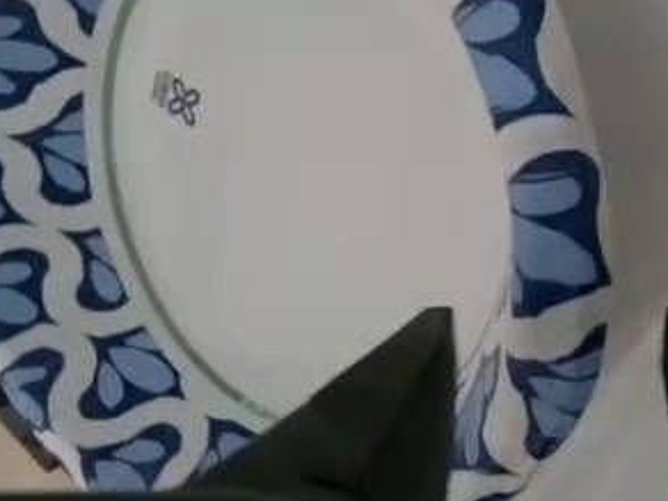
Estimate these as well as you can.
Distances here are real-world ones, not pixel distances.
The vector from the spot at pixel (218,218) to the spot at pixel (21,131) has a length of 52 mm.
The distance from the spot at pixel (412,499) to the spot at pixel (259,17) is 122 mm.
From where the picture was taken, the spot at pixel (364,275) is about 173 mm away.
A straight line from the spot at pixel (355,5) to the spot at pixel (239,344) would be 94 mm long.
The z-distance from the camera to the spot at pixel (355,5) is 153 mm.
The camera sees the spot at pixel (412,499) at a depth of 79 mm.
